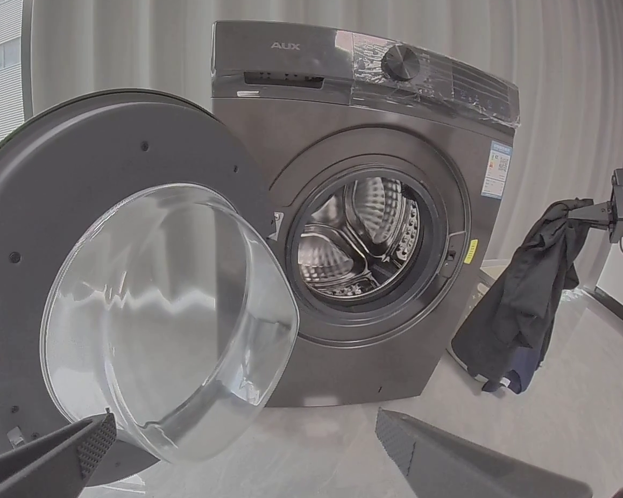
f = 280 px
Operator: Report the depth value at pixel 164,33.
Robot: about 677 mm
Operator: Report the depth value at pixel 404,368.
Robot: about 706 mm
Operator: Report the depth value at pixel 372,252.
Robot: about 892 mm
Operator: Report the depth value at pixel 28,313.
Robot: about 120 mm
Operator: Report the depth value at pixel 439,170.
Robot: about 521 mm
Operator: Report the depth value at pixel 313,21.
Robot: about 795 mm
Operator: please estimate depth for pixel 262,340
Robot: about 334 mm
